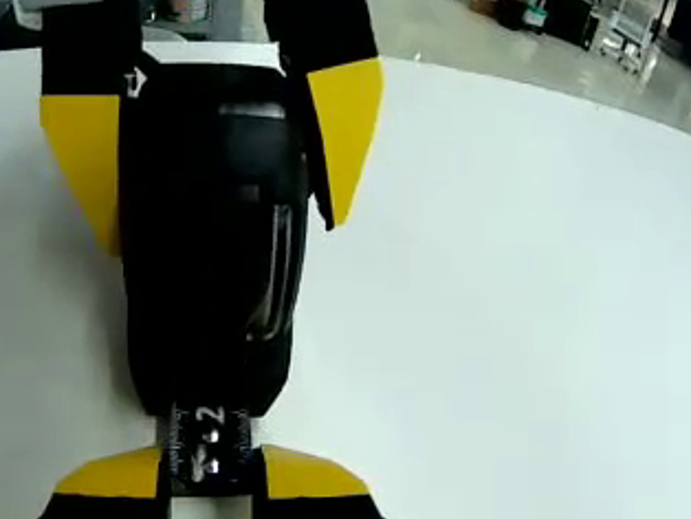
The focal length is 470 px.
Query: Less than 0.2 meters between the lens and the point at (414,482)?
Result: Yep.
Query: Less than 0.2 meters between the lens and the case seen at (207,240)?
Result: Yep.
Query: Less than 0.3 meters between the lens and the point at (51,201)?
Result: Yep.
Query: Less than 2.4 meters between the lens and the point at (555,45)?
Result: Nope.
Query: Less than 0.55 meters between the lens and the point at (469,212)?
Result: Yep.
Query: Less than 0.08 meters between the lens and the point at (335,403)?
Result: Nope.
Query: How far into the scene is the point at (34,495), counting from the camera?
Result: 0.099 meters.
